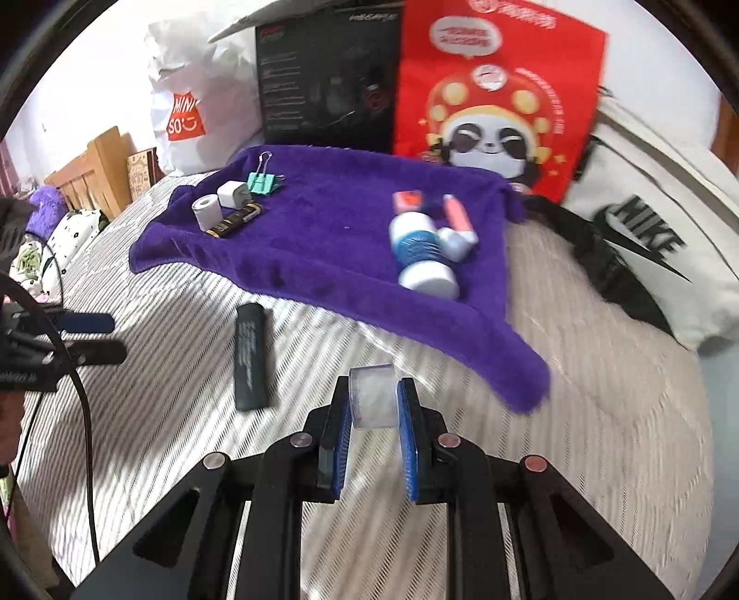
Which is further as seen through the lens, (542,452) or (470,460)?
(542,452)

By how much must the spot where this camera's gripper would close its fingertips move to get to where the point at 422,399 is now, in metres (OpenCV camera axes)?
(0.027, 0.015, 0.033)

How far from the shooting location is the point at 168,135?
295 millimetres

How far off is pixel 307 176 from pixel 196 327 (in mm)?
236

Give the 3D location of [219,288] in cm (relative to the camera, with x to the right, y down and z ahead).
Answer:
(-13.2, -2.2, 21.3)

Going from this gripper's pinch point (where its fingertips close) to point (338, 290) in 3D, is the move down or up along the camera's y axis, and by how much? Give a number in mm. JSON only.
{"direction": "up", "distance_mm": 51}

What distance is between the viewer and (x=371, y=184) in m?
0.308

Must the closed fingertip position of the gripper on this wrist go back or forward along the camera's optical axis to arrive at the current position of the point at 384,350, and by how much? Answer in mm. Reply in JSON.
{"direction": "forward", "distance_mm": 54}

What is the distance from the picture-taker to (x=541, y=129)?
230 mm

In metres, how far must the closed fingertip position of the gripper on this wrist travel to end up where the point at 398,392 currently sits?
0.020

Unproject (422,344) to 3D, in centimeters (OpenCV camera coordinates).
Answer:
(3.1, 2.0, 18.5)

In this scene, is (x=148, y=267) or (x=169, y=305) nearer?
(x=169, y=305)

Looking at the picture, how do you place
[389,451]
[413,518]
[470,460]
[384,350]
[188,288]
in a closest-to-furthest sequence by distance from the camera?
[470,460] < [413,518] < [389,451] < [384,350] < [188,288]

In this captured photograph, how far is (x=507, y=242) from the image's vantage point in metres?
0.265

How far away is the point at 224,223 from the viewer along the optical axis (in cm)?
24.7

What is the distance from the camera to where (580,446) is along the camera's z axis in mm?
137

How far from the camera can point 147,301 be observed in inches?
8.01

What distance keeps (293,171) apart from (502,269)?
28.9 centimetres

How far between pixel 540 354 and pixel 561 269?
121mm

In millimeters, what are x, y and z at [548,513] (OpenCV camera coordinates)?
(41, 47, 45)

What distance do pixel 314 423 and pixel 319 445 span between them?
1.4 centimetres

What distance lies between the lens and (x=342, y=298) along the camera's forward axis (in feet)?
0.598

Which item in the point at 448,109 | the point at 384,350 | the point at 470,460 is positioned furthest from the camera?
the point at 448,109

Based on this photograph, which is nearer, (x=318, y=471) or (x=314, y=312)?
(x=318, y=471)

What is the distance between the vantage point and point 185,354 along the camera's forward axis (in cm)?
17.4

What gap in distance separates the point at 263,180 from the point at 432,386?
293 millimetres

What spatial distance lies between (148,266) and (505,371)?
34.0 centimetres
